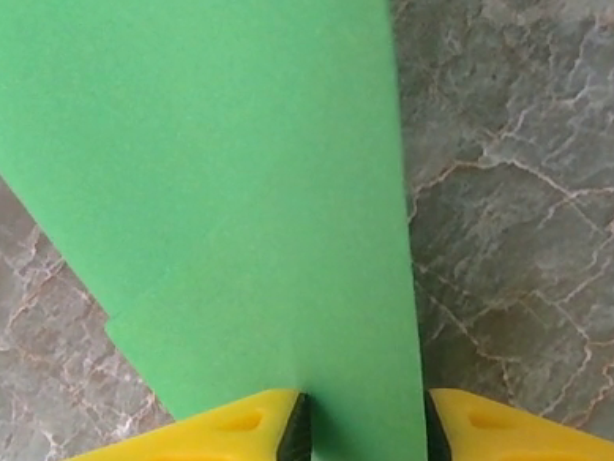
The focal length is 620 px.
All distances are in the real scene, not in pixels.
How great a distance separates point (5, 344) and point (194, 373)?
4.4 centimetres

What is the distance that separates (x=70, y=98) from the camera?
0.109 m

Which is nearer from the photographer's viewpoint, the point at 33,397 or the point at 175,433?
the point at 175,433

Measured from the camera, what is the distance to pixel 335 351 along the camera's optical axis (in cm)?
10.0

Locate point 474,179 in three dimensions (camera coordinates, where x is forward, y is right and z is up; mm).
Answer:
(91, 25, 8)

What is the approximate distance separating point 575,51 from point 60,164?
8.8 centimetres

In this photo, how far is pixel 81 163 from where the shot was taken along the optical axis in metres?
0.112

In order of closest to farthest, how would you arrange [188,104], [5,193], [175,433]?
[175,433] → [188,104] → [5,193]

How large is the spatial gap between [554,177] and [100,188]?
0.076 meters

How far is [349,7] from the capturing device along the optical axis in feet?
0.294

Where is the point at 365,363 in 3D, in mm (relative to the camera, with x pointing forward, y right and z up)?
(98, 9, -21)

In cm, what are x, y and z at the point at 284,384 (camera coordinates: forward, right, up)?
(10.6, -0.3, -2.6)

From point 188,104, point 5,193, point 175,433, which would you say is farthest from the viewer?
point 5,193

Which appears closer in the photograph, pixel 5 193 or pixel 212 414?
pixel 212 414

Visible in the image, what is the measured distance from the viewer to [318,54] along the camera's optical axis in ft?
0.302

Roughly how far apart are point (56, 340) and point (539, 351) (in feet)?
0.295

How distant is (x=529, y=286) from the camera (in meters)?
0.091

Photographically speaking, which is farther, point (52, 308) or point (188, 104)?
point (52, 308)

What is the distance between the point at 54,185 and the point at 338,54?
59 mm

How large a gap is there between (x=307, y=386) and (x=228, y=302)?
1.9cm

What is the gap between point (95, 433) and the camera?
0.127 m

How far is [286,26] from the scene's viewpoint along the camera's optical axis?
9.2 centimetres

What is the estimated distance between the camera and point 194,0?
96 mm
